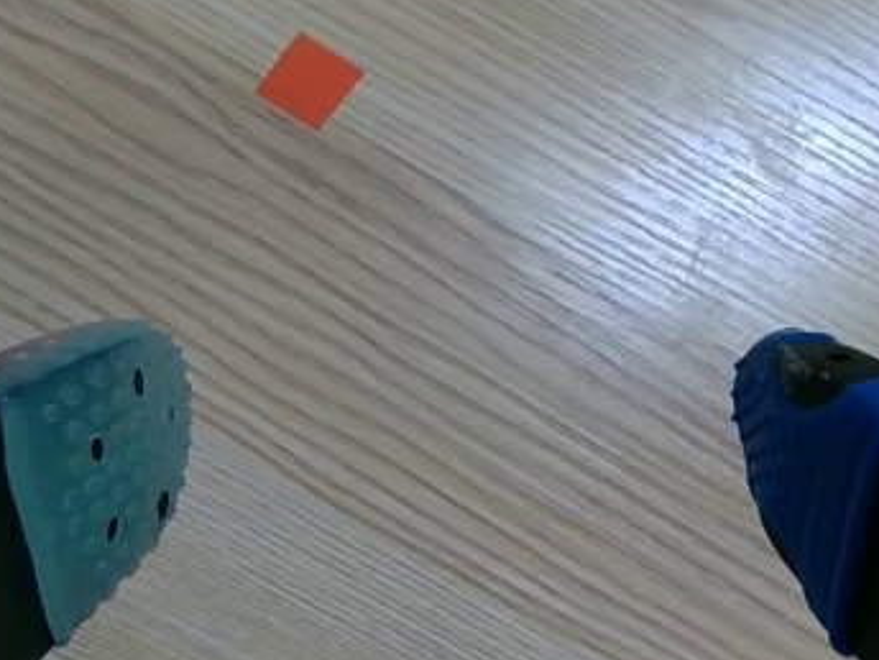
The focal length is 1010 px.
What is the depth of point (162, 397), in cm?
12.3
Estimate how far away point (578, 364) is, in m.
0.256
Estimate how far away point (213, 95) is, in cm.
25.1
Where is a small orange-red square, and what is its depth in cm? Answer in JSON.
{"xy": [310, 80], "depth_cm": 25.6}
